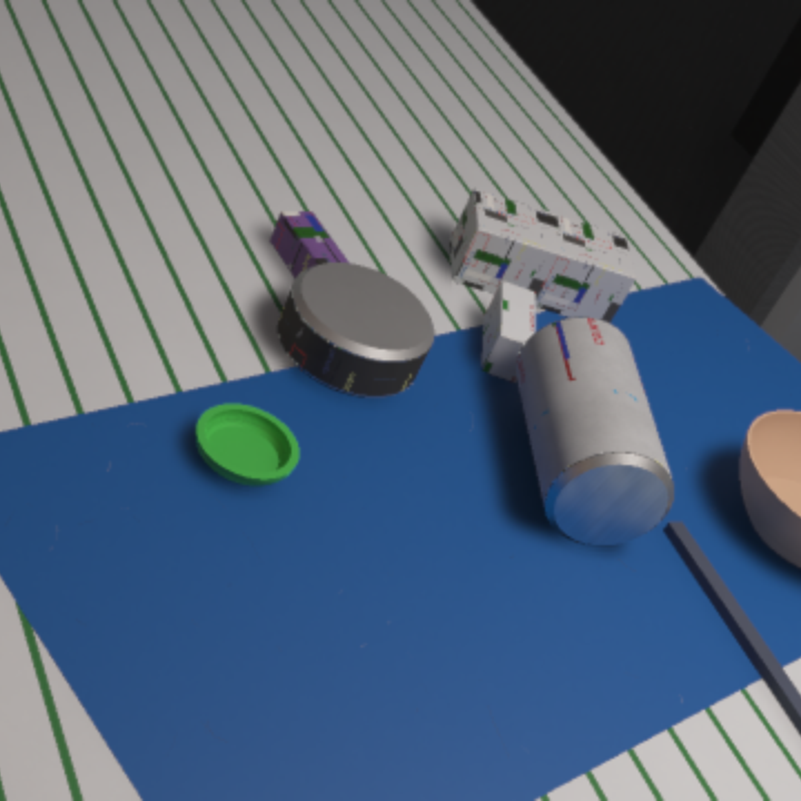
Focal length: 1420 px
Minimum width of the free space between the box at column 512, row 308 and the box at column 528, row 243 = 2.8 centimeters
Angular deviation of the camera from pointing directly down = 54°
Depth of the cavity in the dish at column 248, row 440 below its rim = 0.9 centimeters
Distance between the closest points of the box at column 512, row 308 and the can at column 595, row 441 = 0.8 centimeters
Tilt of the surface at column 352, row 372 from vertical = 0°
